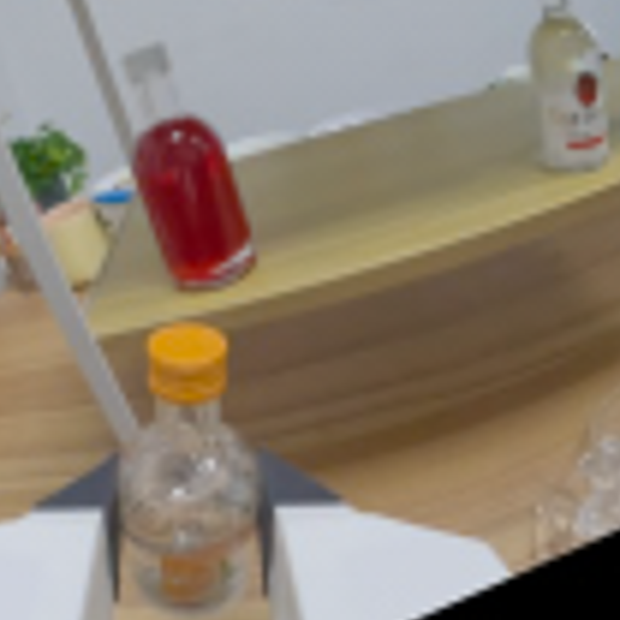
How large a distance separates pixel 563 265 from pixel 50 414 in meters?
0.47

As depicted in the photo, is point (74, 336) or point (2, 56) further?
point (2, 56)

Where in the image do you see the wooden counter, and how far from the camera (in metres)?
[462, 372], 0.366 metres

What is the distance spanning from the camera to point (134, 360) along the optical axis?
1.505 ft

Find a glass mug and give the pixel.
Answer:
(617, 479)

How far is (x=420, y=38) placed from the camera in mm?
1854

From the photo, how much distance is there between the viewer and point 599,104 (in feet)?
0.65

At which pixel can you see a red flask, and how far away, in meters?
(187, 199), 0.189 meters

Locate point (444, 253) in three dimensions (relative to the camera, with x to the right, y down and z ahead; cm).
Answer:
(5.4, -2.0, 20.2)

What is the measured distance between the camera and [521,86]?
0.36 meters

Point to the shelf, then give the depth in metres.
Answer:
(402, 205), 0.238 metres

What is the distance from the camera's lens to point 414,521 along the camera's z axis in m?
0.28

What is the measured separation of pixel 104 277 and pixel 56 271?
6.6 cm

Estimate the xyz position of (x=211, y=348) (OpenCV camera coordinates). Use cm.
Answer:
(-1.8, 0.8, 9.8)

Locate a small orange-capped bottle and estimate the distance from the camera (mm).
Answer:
(187, 485), 107 mm

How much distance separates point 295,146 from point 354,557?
312 mm

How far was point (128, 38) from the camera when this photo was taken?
166.0 cm

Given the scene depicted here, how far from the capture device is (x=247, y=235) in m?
0.21

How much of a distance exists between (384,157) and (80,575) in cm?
27.1

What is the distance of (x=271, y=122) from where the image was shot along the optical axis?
1931mm

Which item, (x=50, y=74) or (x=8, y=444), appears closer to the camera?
(x=8, y=444)

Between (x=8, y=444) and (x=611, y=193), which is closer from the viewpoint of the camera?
(x=611, y=193)
